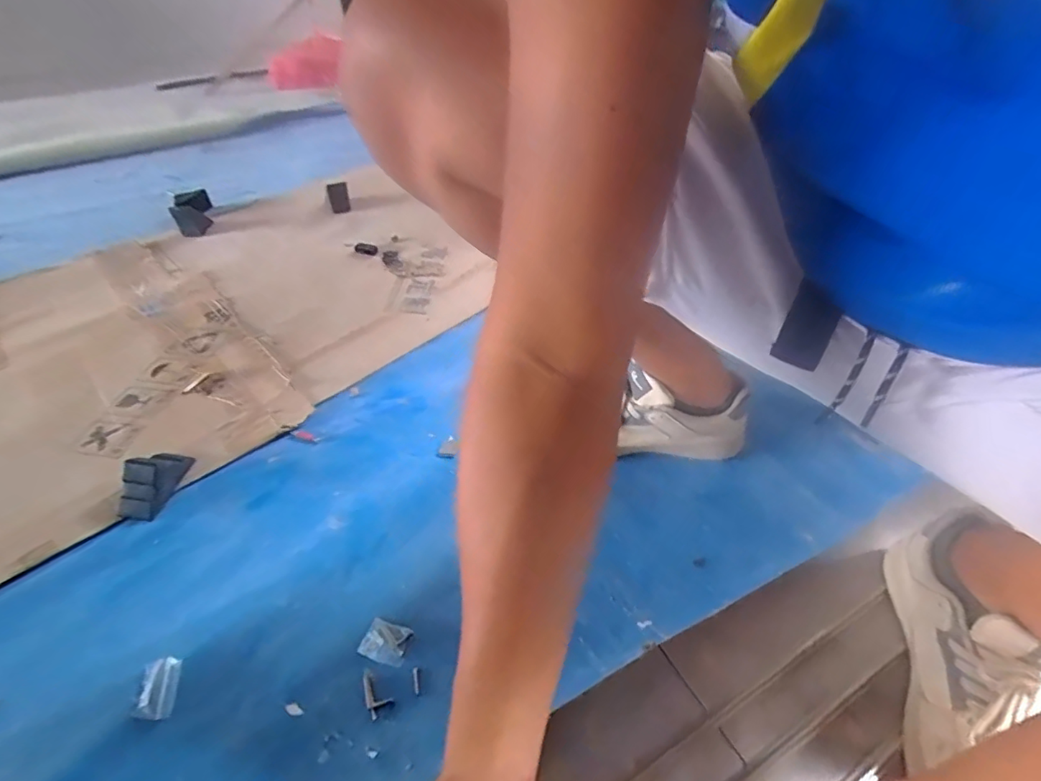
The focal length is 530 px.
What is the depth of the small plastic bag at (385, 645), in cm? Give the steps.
Edge pixels: (359, 643), (403, 660)
True size ≈ 4.3 cm
Size in pixels = √((403 − 359)² + (660 − 643)²) = 47 px
Depth = focal length × true size / size in pixels = 530 × 4.3 / 47 = 48.5 cm
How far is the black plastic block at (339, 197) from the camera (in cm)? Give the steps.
Edge pixels: (335, 182), (341, 213)
True size ≈ 6.5 cm
Size in pixels = √((341 − 335)² + (213 − 182)²) = 32 px
Depth = focal length × true size / size in pixels = 530 × 6.5 / 32 = 107.7 cm
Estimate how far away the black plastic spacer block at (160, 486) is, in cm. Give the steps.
Edge pixels: (124, 463), (194, 463)
True size ≈ 8.0 cm
Size in pixels = 194 − 124 = 70 px
Depth = focal length × true size / size in pixels = 530 × 8.0 / 70 = 60.6 cm
